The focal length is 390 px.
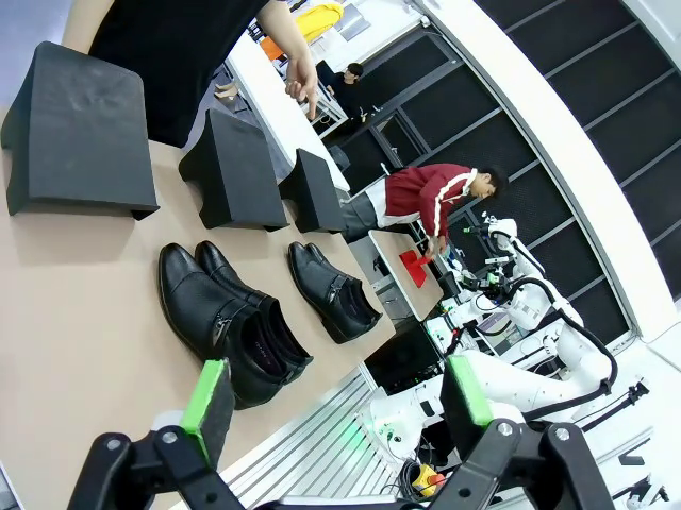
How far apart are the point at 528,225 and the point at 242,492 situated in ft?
14.75

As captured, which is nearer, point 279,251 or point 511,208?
point 279,251

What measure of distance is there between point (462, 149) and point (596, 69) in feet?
6.68

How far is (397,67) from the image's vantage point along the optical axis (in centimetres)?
458.1

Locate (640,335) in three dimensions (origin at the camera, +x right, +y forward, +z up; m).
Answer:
(3.579, 3.555, -0.888)

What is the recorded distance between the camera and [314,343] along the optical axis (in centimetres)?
81.1

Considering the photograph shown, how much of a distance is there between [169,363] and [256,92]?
1.27m

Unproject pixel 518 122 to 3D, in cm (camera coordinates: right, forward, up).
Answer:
(213.5, 407.2, 165.3)

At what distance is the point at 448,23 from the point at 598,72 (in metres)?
1.97

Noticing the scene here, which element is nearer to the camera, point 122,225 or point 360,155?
point 122,225

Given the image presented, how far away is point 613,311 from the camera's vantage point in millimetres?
3872

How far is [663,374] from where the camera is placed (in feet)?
8.38

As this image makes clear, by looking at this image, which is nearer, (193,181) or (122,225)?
(122,225)

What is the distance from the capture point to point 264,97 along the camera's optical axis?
4.847ft

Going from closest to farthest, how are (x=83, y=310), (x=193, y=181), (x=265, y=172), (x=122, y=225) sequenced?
(x=83, y=310) → (x=122, y=225) → (x=193, y=181) → (x=265, y=172)

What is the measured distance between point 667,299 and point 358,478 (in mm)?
4514

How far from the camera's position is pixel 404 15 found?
4.25m

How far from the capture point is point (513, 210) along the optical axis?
14.174 feet

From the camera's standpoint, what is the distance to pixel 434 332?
6.790ft

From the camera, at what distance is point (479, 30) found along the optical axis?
12.980 ft

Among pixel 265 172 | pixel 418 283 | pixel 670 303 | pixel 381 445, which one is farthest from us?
pixel 670 303

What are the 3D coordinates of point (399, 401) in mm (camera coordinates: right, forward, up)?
(173, 1061, -407)

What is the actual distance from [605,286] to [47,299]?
502.6 centimetres
